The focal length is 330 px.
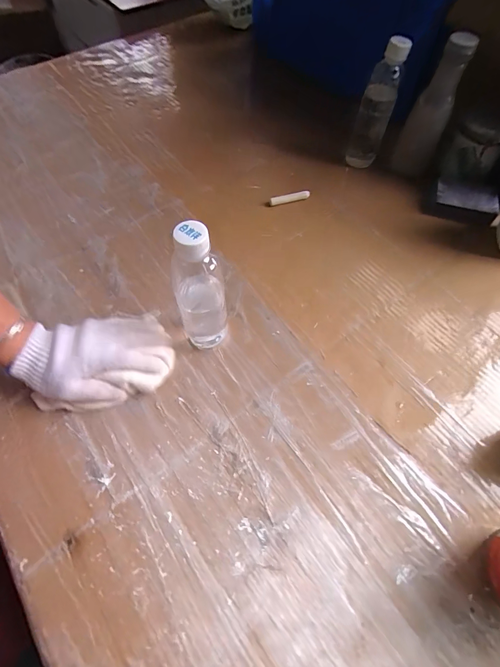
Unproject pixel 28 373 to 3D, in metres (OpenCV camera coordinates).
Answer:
(-0.244, 0.044, 0.367)

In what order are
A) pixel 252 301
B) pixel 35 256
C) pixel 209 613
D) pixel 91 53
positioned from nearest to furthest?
pixel 209 613
pixel 252 301
pixel 35 256
pixel 91 53

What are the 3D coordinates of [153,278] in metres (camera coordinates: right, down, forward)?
(-0.148, -0.084, 0.511)

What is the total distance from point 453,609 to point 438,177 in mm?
619

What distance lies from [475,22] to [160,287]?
644 mm

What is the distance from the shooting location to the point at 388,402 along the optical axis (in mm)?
413

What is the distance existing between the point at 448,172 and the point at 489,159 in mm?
59

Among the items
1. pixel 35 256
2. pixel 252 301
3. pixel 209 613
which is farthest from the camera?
pixel 35 256

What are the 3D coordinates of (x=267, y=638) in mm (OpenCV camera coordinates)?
(16, 281, 307)

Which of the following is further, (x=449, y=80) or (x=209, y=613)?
(x=449, y=80)

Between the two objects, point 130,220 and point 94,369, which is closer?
point 94,369

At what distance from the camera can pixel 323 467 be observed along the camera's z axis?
38.0 centimetres

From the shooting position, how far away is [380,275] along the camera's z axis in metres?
0.507

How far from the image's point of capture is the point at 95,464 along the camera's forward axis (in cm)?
38.1

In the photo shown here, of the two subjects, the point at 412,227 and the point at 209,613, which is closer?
the point at 209,613

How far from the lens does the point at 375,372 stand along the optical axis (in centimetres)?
43.2

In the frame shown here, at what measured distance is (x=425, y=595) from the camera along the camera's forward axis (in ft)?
1.062

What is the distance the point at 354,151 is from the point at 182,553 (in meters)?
0.688

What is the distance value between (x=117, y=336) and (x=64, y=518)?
0.661 ft

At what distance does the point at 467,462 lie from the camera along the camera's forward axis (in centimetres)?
38.7

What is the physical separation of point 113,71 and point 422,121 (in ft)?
2.357

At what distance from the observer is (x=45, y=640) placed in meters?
0.306

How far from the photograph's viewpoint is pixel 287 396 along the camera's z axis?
1.377 ft
